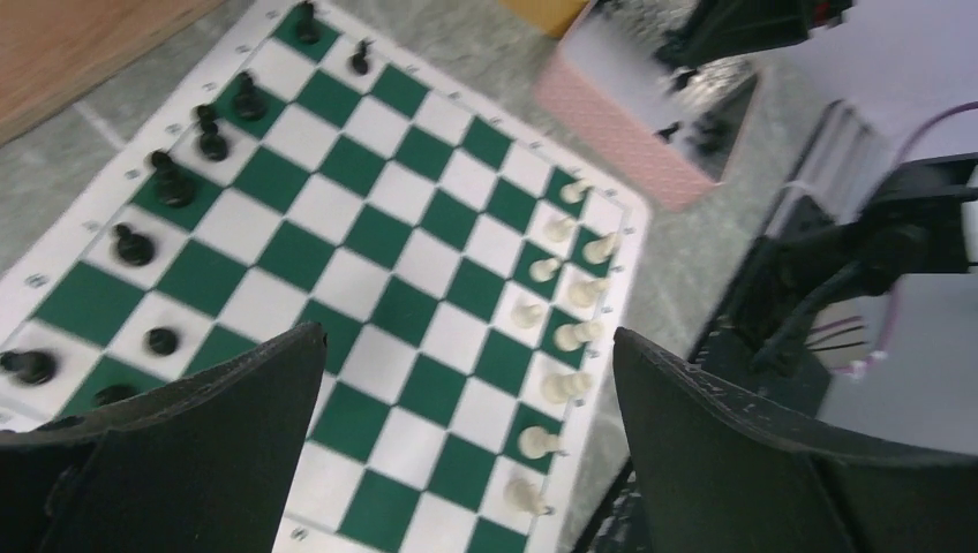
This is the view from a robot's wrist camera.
For someone being photographed and looking back at this camera, is the black pawn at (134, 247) on their left or right? Format: JSON
Answer: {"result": "right"}
Suppose the right side of the image were blacked out. Would the black pawn be hidden? Format: JSON
Answer: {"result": "no"}
